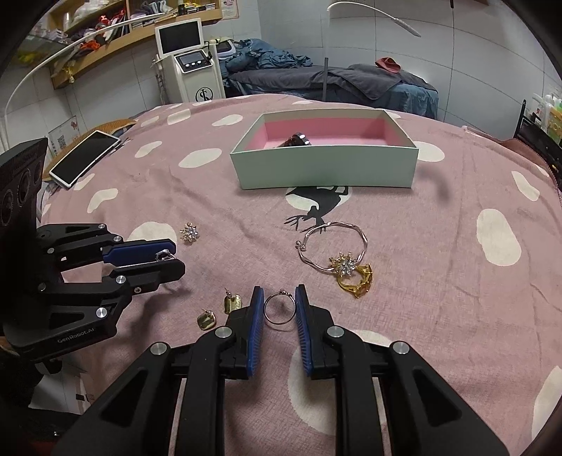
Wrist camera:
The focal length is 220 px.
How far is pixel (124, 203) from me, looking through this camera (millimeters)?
The camera is 243 mm from pixel (124, 203).
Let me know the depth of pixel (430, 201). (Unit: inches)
Maybe 7.1 in.
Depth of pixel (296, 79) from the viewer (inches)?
It's about 36.9 in away.
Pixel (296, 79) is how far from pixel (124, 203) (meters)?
approx 1.105 m
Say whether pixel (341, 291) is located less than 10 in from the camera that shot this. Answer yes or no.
Yes.
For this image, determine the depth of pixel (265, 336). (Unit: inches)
The depth is 4.7 in.
